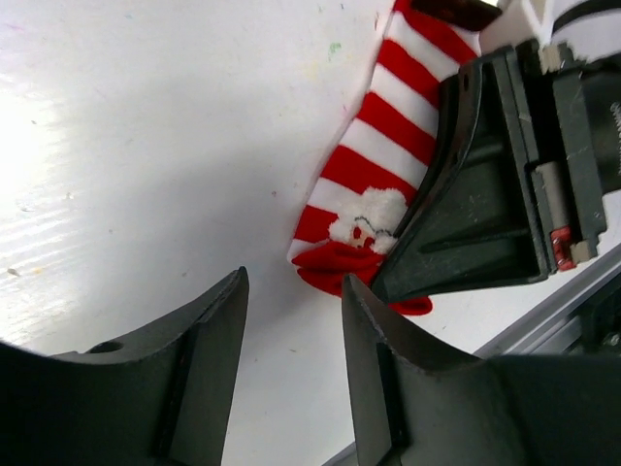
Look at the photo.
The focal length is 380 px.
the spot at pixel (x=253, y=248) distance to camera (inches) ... 7
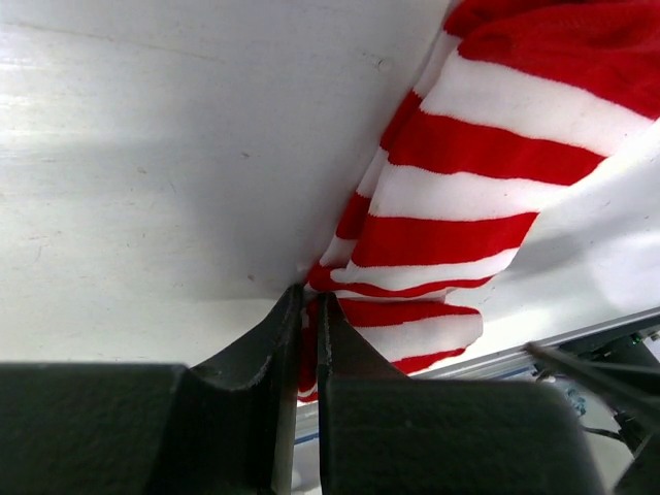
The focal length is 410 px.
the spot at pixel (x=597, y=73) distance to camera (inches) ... 4
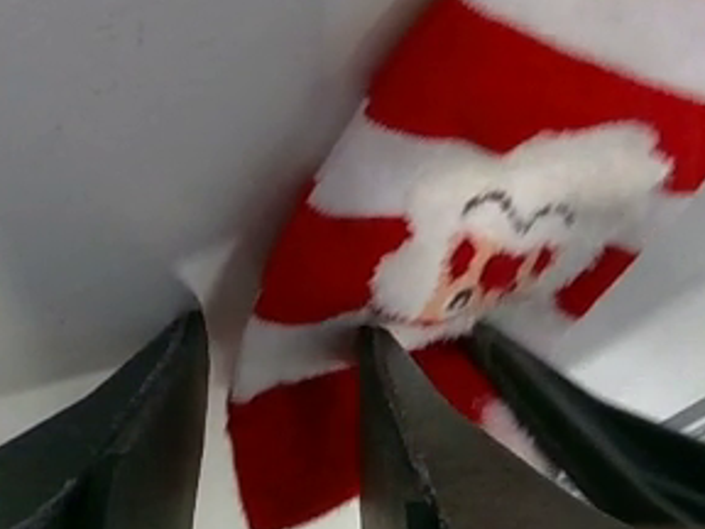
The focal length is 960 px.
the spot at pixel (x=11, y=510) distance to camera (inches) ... 3
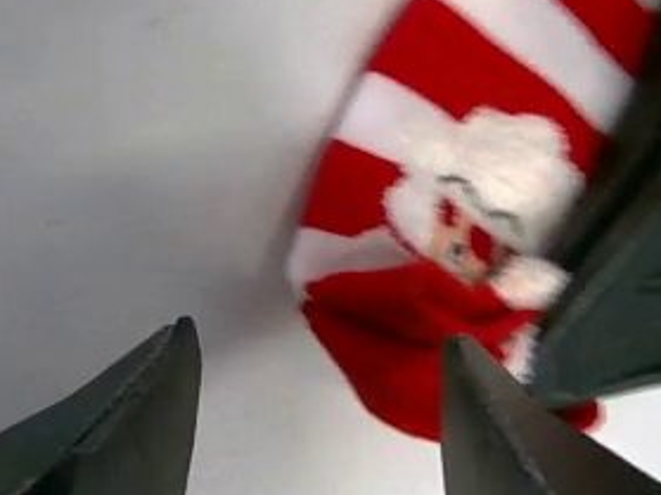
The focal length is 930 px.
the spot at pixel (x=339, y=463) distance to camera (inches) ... 8
